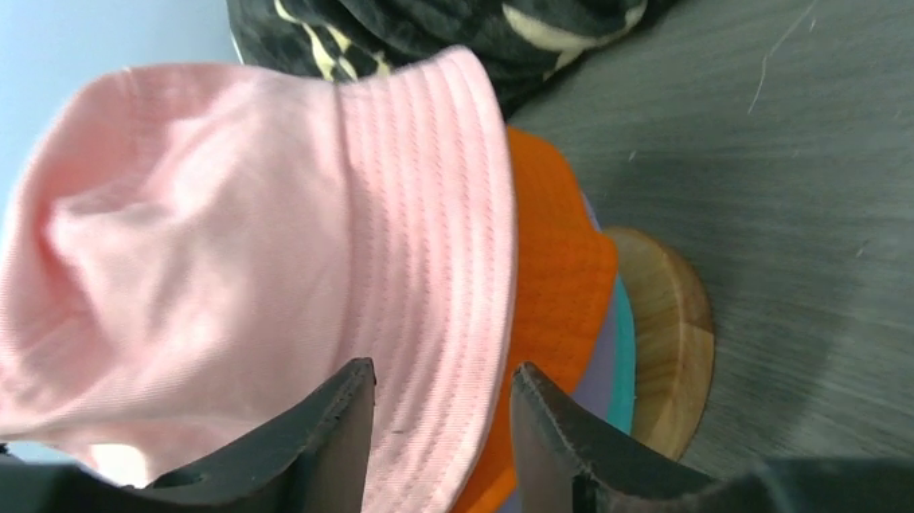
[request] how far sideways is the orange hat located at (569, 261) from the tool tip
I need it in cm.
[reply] 4.4 cm to the right
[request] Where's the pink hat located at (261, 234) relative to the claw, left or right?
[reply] Left
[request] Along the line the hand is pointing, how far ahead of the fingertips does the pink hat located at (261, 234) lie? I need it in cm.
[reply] ~4.1 cm
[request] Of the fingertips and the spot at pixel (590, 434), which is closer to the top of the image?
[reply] The fingertips
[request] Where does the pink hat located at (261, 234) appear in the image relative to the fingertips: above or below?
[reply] Above
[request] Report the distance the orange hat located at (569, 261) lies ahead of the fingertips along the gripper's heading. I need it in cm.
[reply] ~5.5 cm
